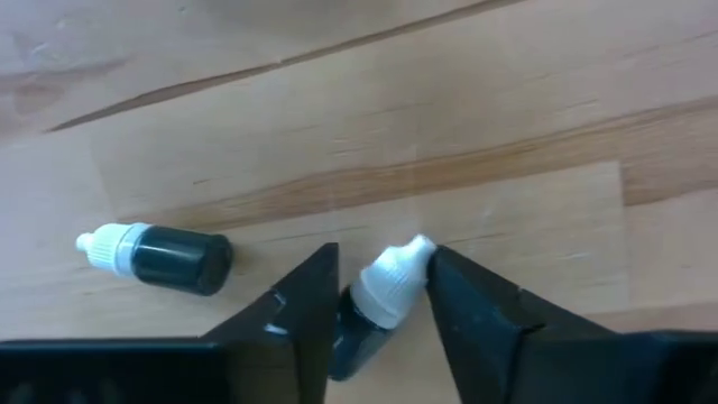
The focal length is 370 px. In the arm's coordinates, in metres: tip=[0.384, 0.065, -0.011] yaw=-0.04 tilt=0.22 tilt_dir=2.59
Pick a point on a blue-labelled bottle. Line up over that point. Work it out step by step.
Blue-labelled bottle: pixel (377, 299)
Going straight down, the gripper lands at: (393, 263)
Error right in the image ≈ -0.002 m
Error up in the image ≈ -0.004 m
Image right, in the arm's axes = (cos(yaw), sin(yaw)) = (cos(-0.04), sin(-0.04)) = (0.999, -0.040)
Image up, in the arm's axes = (-sin(yaw), cos(yaw)) = (0.040, 0.999)
Move = error right × image right + error up × image up = -0.002 × (0.999, -0.040) + (-0.004) × (0.040, 0.999) = (-0.002, -0.004) m
New position = tip + move = (0.384, 0.065) + (-0.002, -0.004) = (0.382, 0.061) m
Length of the move = √((-0.002)² + (-0.004)²) = 0.004 m
Already lined up (within 0.02 m)? 0.004 < 0.02, so yes
